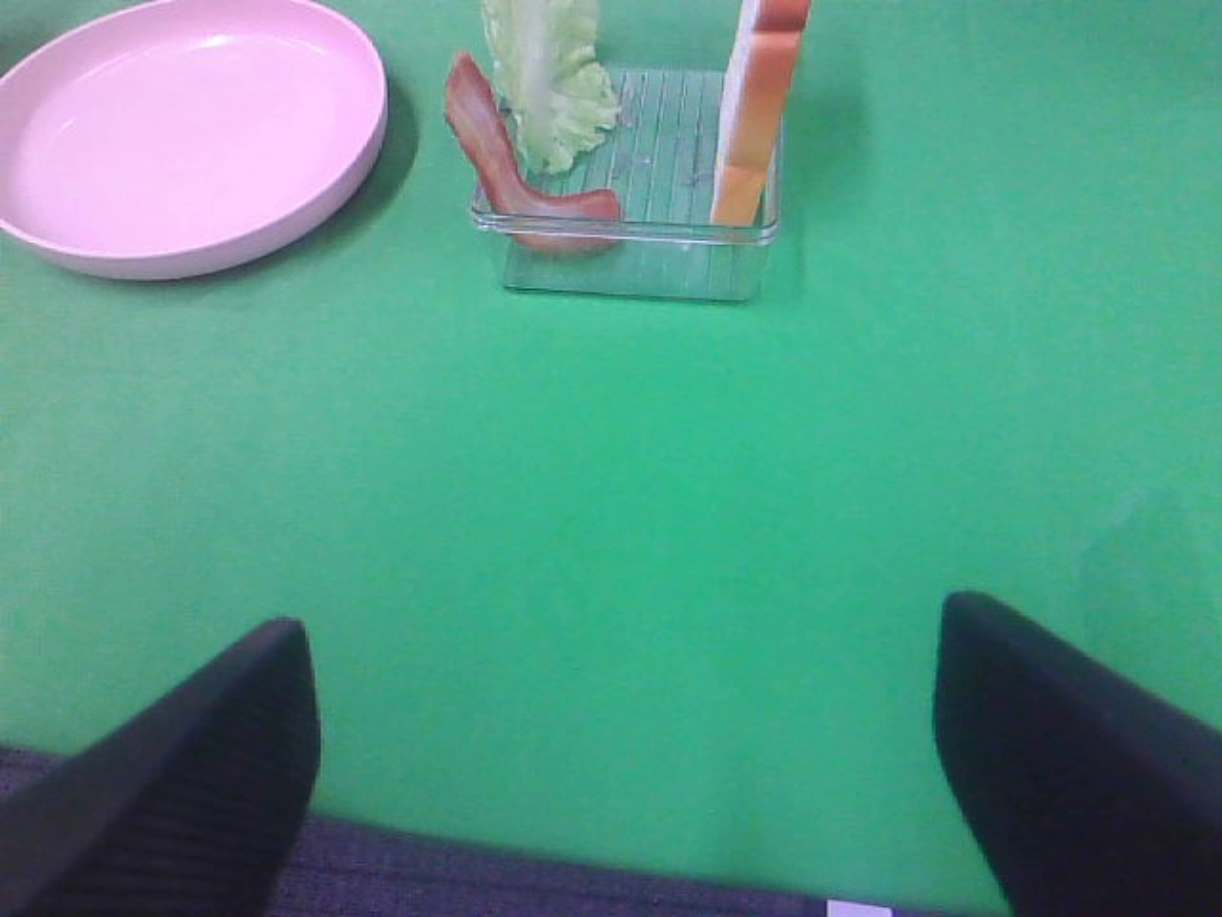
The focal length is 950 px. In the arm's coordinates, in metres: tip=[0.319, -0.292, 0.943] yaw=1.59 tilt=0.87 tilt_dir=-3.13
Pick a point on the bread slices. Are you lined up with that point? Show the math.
Bread slices: at (762, 98)
Where the gripper would land if lowered straight down: (587, 845)
Error right in the picture ≈ 0.063 m
Error up in the picture ≈ 0.245 m
Picture right, in the arm's axes = (cos(yaw), sin(yaw)) = (cos(1.59), sin(1.59)) = (-0.019, 1.000)
Picture up, in the arm's axes = (-sin(yaw), cos(yaw)) = (-1.000, -0.019)
Move = error right × picture right + error up × picture up = 0.063 × (-0.019, 1.000) + 0.245 × (-1.000, -0.019) = (-0.246, 0.058) m
New position = tip + move = (0.319, -0.292) + (-0.246, 0.058) = (0.073, -0.234) m
Length of the move = √((-0.246)² + 0.058²) = 0.253 m
Lined up (within 0.02 m)? 0.253 ≥ 0.02, so no
